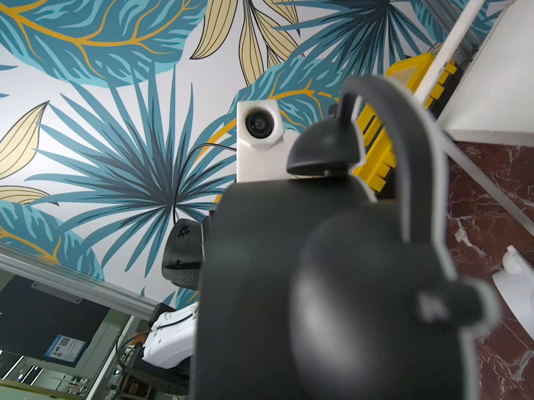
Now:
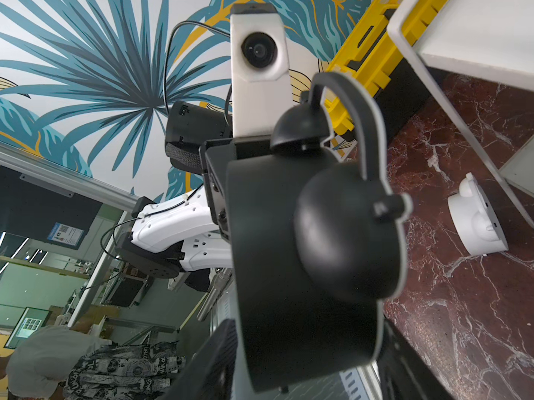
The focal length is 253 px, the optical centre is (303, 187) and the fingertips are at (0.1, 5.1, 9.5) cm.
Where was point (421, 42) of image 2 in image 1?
[444, 117]
